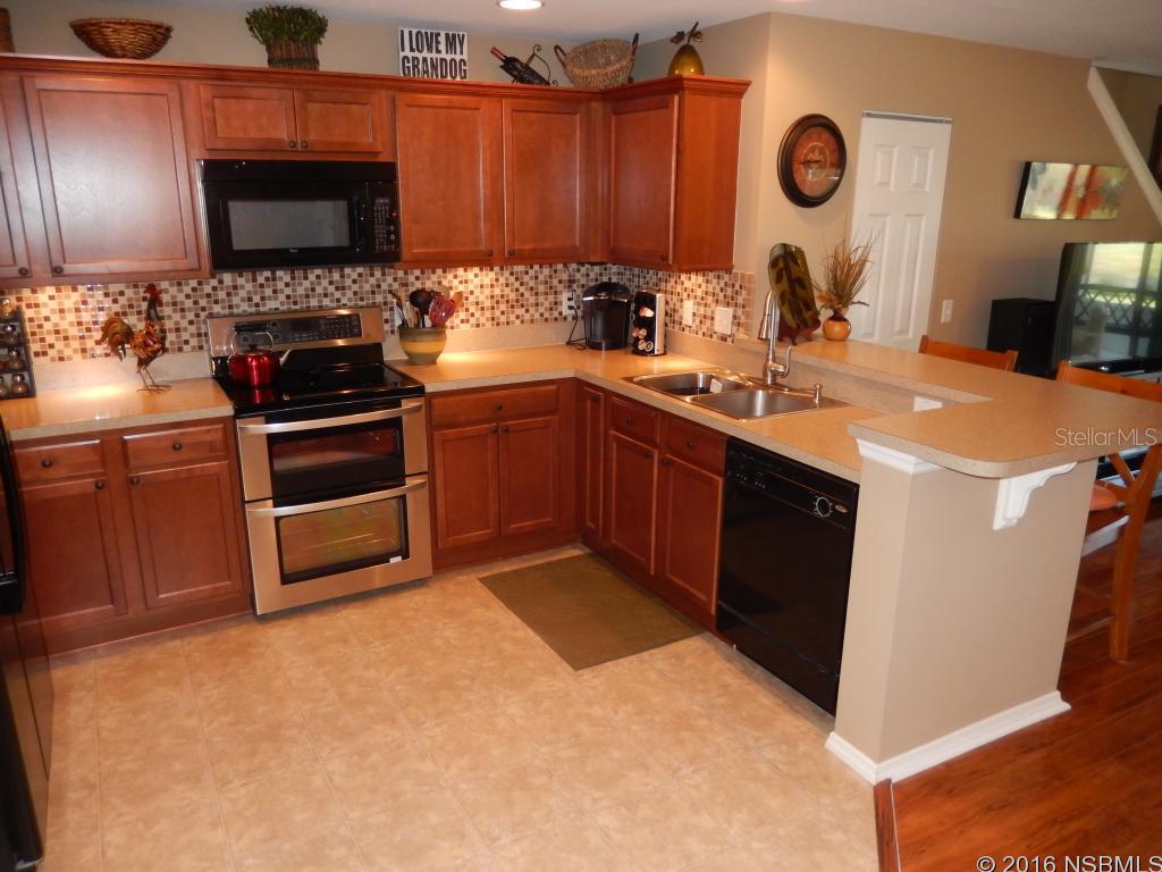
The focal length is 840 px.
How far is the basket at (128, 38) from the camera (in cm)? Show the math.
Edge pixels: (69, 27), (173, 31)
True span ≈ 39.6 cm
Span in pixels = √((173 − 69)² + (31 − 27)²) = 104 px
Distance = focal length × true span ÷ span in pixels = 840 × 39.6 ÷ 104 = 319.8 cm
